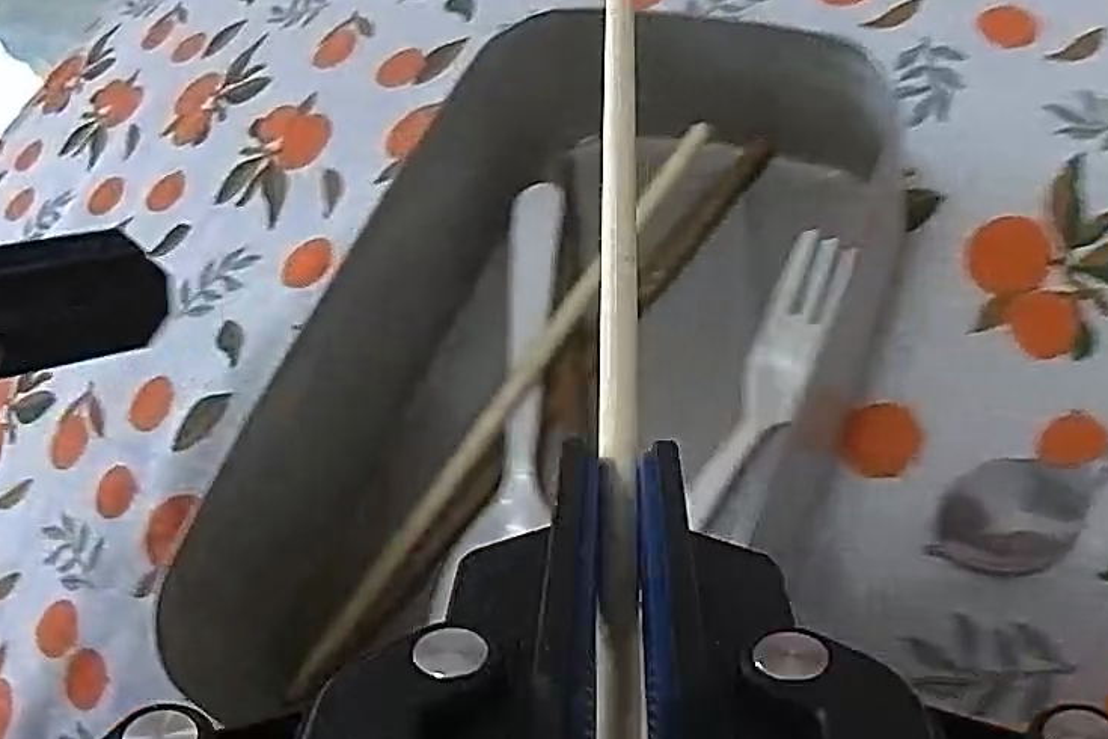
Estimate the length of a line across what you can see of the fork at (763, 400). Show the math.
Real size ≈ 7.3 cm
Opposite edges: (717, 512), (831, 239)
Size in pixels = √((831 - 717)² + (512 - 239)²) = 296 px
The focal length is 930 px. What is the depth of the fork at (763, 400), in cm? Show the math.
Distance from the camera = focal length × real size / size in pixels = 930 × 7.3 / 296 = 22.9 cm
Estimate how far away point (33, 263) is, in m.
0.138
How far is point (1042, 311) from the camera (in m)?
0.226
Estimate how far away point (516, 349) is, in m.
0.249
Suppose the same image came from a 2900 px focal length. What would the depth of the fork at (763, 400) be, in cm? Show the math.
Distance from the camera = focal length × real size / size in pixels = 2900 × 7.3 / 296 = 71.5 cm
